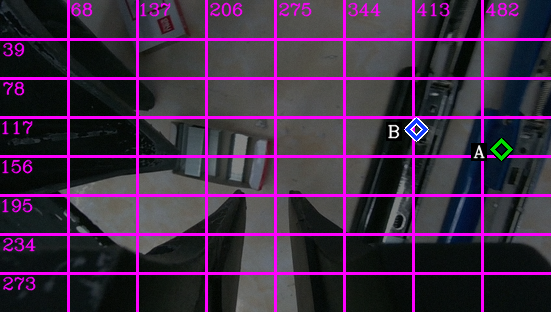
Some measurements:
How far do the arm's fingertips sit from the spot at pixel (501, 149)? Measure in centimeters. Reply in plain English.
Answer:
My estimate: 14.0 centimetres.
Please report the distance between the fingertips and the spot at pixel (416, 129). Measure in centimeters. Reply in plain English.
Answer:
Something like 9.3 centimetres.
